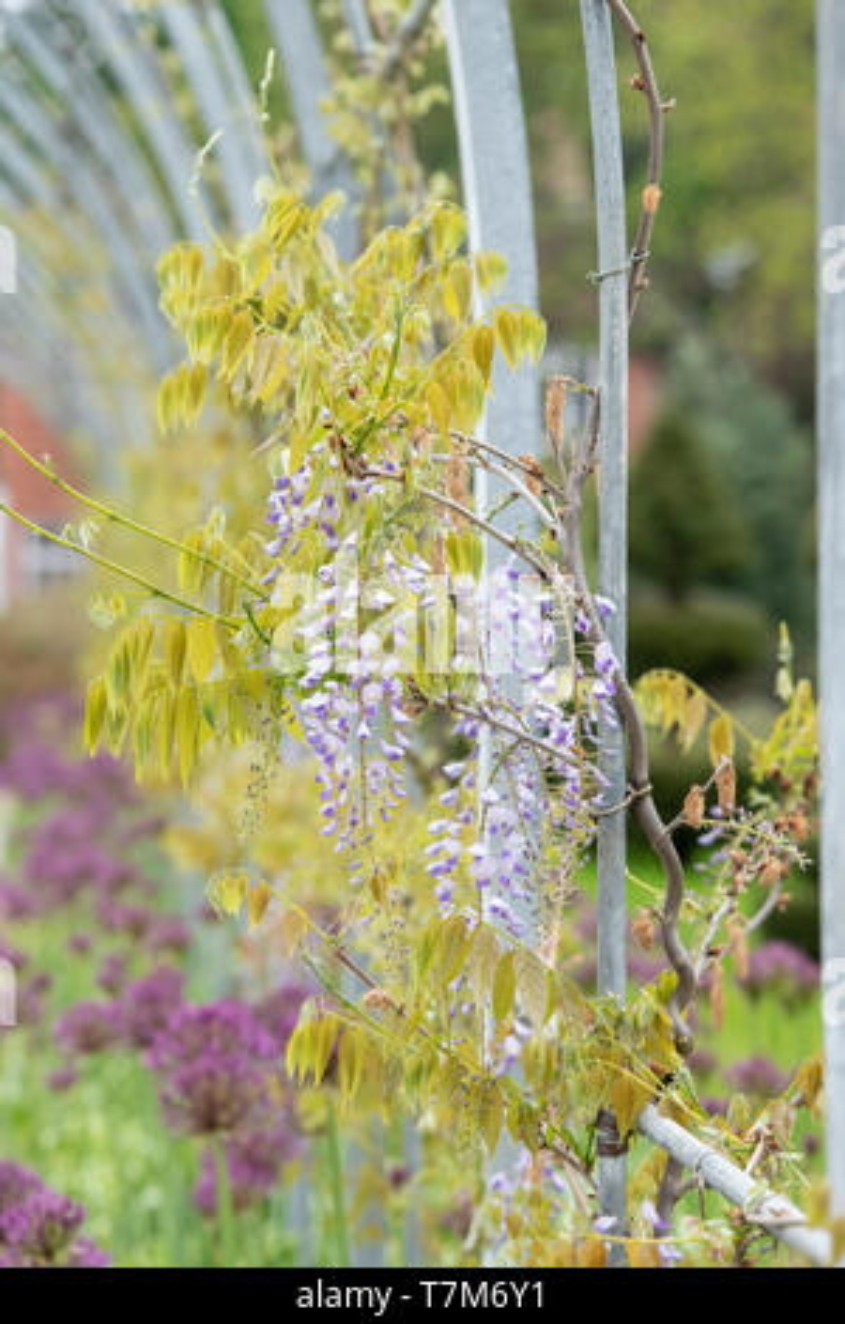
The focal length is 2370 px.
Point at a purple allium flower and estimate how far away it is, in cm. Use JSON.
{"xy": [212, 1066], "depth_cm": 163.6}
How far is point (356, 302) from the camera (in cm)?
133.5
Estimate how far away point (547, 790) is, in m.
1.292
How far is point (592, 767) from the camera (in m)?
1.280
